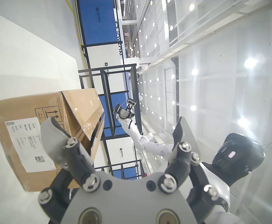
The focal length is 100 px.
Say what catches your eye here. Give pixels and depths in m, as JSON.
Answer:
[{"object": "box", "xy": [31, 131], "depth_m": 0.196}]

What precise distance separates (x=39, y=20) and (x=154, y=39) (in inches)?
206.05

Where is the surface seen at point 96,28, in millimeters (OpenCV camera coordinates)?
(-950, -2405, 2736)

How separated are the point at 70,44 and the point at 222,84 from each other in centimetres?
476.6

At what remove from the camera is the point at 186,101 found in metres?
4.741

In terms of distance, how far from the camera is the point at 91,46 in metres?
2.859

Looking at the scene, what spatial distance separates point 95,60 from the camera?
2974mm

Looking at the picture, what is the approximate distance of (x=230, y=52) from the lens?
9.984 ft

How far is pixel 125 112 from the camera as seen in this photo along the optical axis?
2.206ft

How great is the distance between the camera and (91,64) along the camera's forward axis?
3.006m

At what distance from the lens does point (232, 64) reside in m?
3.071

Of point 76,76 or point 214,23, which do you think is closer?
point 76,76

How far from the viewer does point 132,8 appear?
4696 mm

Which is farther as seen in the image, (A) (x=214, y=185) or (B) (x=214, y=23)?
(B) (x=214, y=23)

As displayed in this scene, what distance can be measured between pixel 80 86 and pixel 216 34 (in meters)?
4.995

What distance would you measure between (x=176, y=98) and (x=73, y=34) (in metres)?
4.870

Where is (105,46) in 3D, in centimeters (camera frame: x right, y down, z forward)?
(-69.7, -194.7, 289.0)

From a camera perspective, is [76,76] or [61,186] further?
[76,76]
